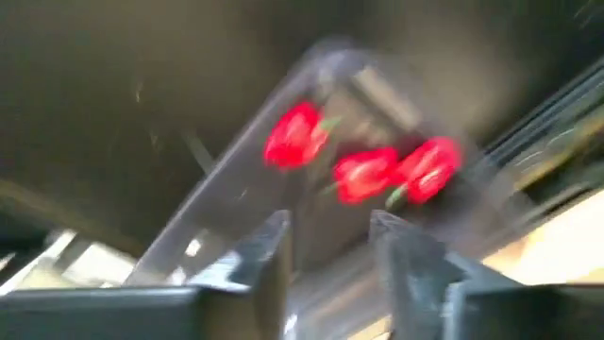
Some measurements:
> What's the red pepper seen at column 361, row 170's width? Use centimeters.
3.7
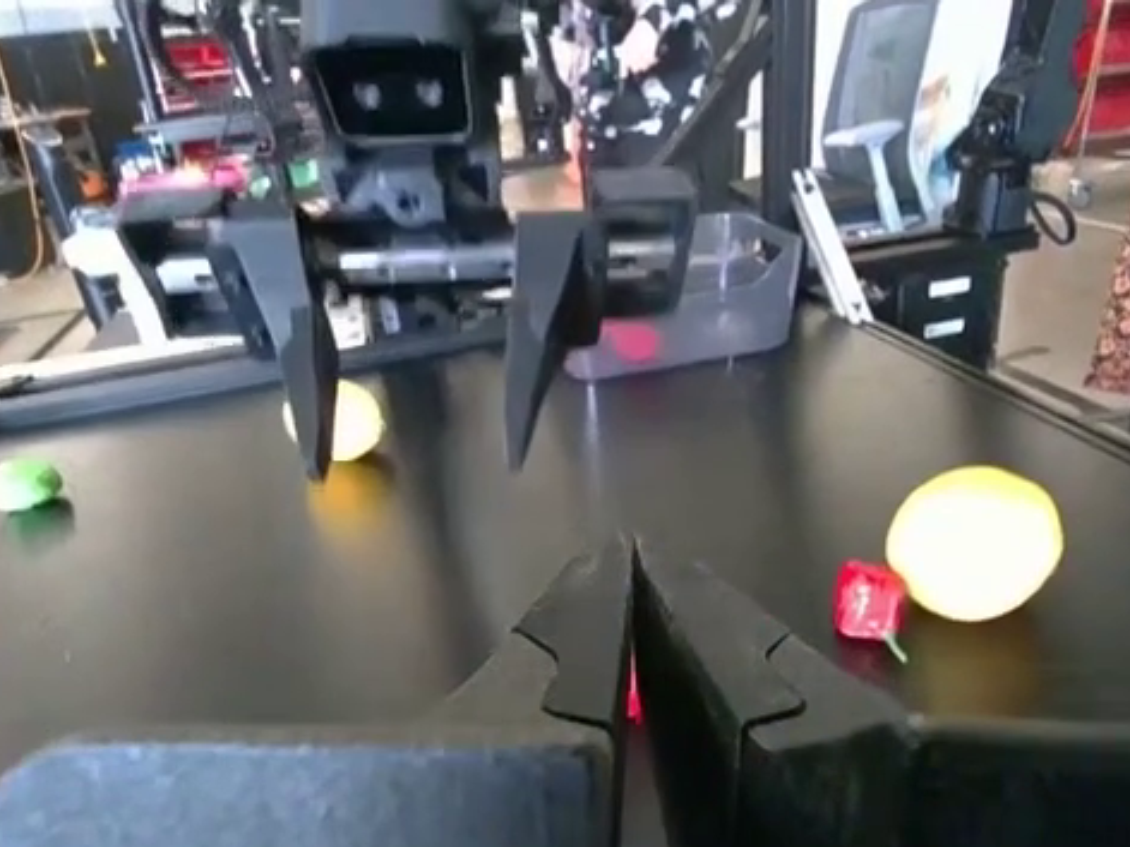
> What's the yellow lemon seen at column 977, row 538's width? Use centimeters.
6.3
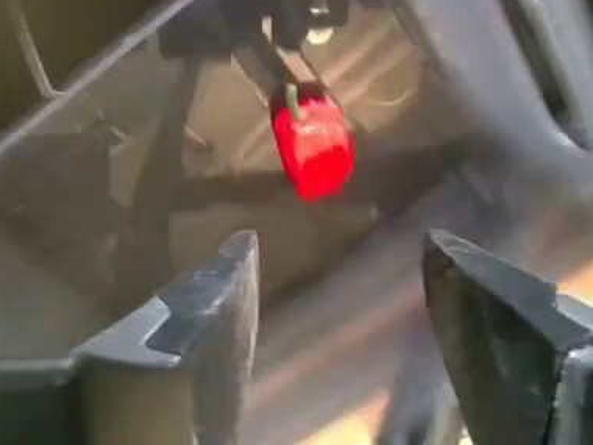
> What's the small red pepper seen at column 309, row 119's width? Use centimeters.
2.5
